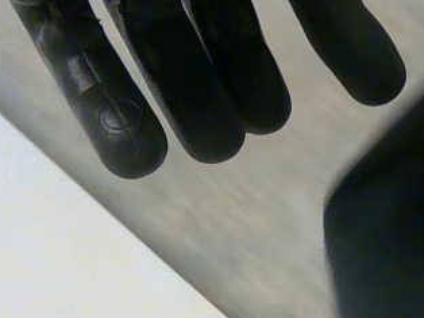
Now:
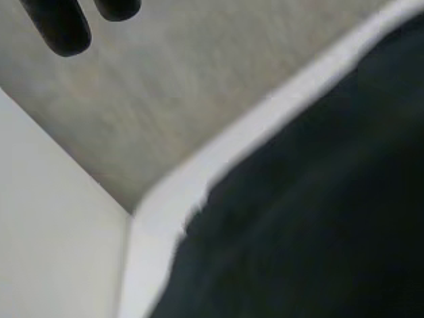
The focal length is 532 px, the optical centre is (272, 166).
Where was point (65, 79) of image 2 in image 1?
[256, 281]
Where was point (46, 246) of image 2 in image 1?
out of view
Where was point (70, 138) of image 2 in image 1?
out of view
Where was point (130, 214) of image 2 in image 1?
out of view
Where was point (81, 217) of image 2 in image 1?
out of view
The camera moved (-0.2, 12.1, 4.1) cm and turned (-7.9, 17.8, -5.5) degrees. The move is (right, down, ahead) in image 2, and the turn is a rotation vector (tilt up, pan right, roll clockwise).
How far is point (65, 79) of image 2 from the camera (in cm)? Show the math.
Same point in image 1: (256, 281)
Lens distortion: small
With the camera's turn undone = (256, 281) rotated by (7.9, -17.8, 5.5) degrees = (77, 200)
Disparity in y = 200 − 79 = 121 px
Pixels from centre = 200 − 166 = 34 px
Depth = (focal length × move down − pixels from centre × move ahead) ÷ disparity = (532 × 12.1 − 34 × 4.1) ÷ 121 = (6437.2 − 139.4) ÷ 121 = 6297.8 ÷ 121 = 52.0 cm
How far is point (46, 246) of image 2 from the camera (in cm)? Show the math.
Same point in image 1: out of view, so can't triangulate
Depth by eye ≈ 44.1 cm
